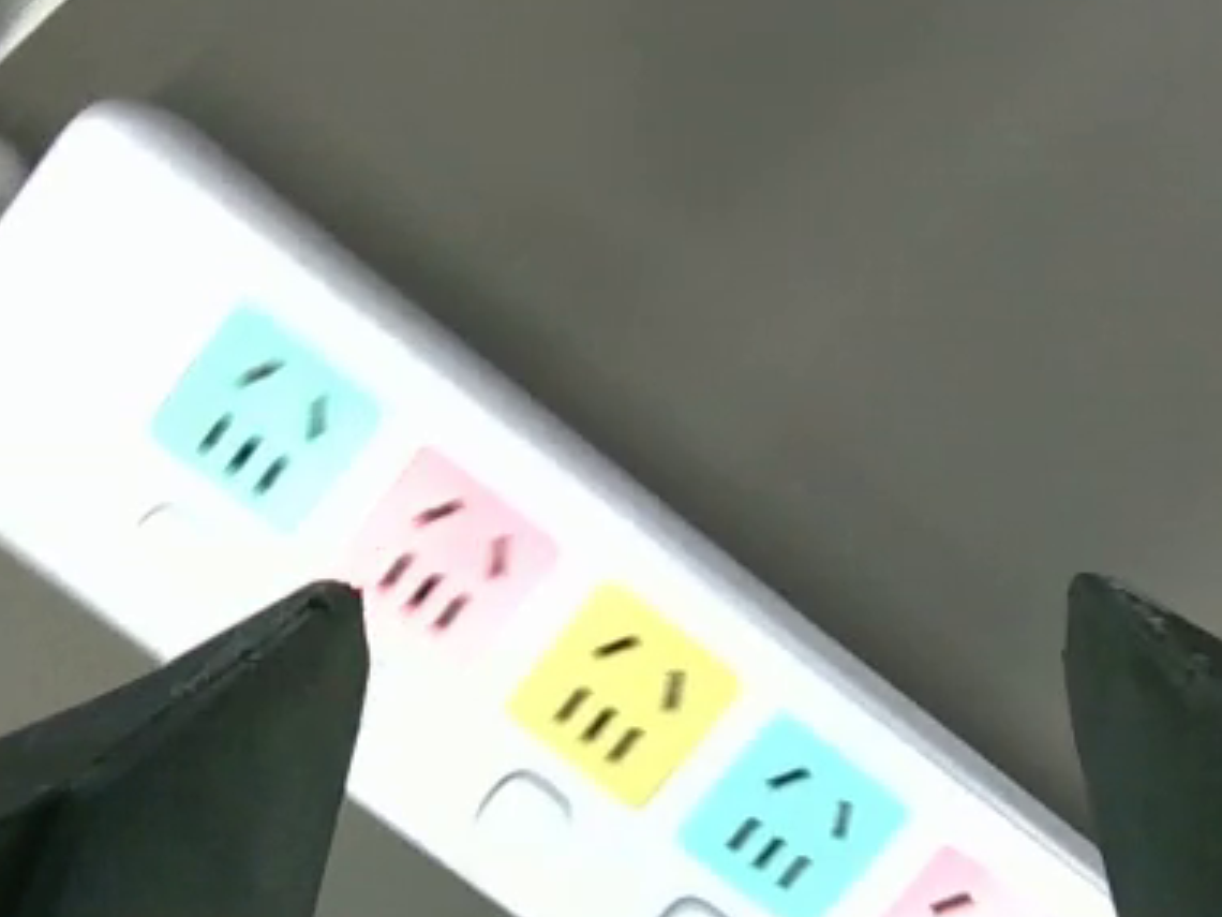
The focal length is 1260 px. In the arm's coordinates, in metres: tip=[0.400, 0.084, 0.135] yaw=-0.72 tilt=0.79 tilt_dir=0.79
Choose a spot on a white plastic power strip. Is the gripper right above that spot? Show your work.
White plastic power strip: pixel (165, 394)
Spot straight below the gripper: (683, 492)
Gap right in the image ≈ -0.097 m
Gap up in the image ≈ 0.023 m
Image right, in the arm's axes = (cos(yaw), sin(yaw)) = (cos(-0.72), sin(-0.72)) = (0.752, -0.659)
Image up, in the arm's axes = (-sin(yaw), cos(yaw)) = (0.659, 0.752)
Move = gap right · image right + gap up · image up = -0.097 · (0.752, -0.659) + 0.023 · (0.659, 0.752) = (-0.058, 0.081) m
New position = tip + move = (0.400, 0.084) + (-0.058, 0.081) = (0.342, 0.165) m
Distance to move = √((-0.058)² + 0.081²) = 0.100 m
Lined up (within 0.02 m)? 0.100 ≥ 0.02, so no
